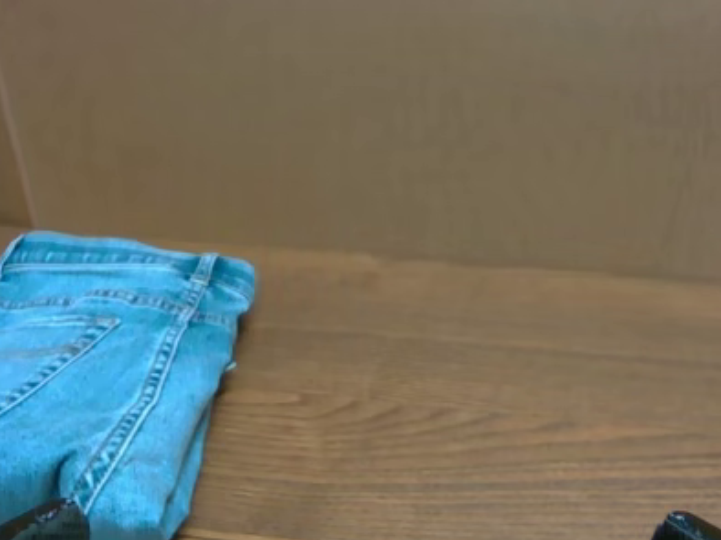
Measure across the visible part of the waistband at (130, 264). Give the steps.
Physical size ≈ 19.4 cm
Opposite edges: (2, 254), (255, 274)
Size in the image = √((255 - 2)² + (274 - 254)²) = 254 px
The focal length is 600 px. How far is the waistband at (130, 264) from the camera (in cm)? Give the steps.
Distance from the camera = focal length · physical size / size in the image = 600 · 19.4 / 254 = 45.8 cm
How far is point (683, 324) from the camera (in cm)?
51.9
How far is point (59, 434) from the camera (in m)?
0.270
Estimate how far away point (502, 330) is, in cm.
49.6
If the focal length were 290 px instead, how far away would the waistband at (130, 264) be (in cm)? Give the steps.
Distance from the camera = focal length · physical size / size in the image = 290 · 19.4 / 254 = 22.1 cm
